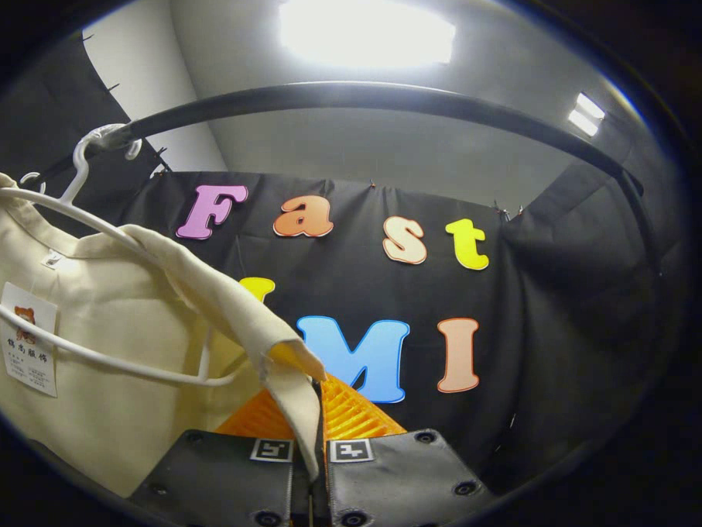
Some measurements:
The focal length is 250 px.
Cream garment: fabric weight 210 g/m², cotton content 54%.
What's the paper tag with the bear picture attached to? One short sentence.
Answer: The tag is attached to the front of the cream garment, below its neckline.
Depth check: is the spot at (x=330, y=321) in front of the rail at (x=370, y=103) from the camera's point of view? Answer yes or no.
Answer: no
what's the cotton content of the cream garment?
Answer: 54%
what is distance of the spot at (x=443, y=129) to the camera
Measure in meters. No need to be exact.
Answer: 1.7 meters
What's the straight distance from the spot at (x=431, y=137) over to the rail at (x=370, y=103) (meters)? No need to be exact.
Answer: 2.1 meters
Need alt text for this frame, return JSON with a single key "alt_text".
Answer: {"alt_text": "Fisheye view of a gripper holding the edge of a cream garment on a white hanger, with colourful letters on a black curtain behind."}
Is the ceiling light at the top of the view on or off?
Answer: On, shining brightly
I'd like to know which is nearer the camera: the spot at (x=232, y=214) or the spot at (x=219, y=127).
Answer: the spot at (x=232, y=214)
